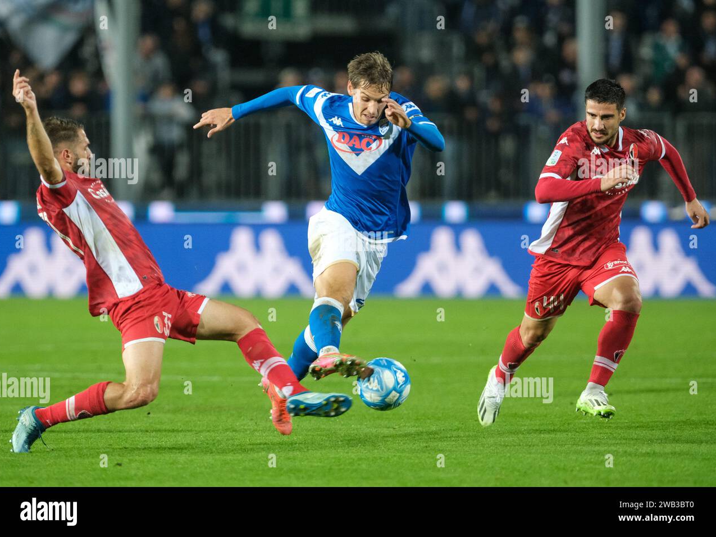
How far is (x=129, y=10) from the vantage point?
58.1ft

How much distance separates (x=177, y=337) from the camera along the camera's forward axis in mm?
7132

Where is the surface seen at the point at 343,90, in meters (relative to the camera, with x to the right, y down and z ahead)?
(-0.22, -2.71, 18.39)

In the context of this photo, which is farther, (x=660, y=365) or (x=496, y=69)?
(x=496, y=69)

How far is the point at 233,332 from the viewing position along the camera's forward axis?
705cm

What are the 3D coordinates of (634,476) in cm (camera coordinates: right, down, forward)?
(138, 104, 604)

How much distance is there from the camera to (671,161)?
8.21 meters

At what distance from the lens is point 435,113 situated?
18.4 m

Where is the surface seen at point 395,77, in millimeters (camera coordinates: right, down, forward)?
(585, -2962, 18766)

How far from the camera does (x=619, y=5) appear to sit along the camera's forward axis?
66.1ft

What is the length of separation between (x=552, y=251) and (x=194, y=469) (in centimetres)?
295

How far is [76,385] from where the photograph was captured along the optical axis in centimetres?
957

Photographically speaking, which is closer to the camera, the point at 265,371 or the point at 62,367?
the point at 265,371

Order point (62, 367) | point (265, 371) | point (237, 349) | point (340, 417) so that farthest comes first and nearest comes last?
point (237, 349), point (62, 367), point (340, 417), point (265, 371)

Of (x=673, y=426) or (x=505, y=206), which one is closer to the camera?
(x=673, y=426)

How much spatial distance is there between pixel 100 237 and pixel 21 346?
19.0 feet

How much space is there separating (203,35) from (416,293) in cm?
651

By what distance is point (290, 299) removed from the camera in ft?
55.4

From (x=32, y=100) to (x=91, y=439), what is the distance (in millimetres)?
2174

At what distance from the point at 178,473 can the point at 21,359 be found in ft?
18.1

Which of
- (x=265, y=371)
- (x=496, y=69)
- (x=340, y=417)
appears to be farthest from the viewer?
(x=496, y=69)

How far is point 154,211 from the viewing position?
1709 centimetres

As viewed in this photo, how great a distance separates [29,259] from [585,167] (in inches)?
421
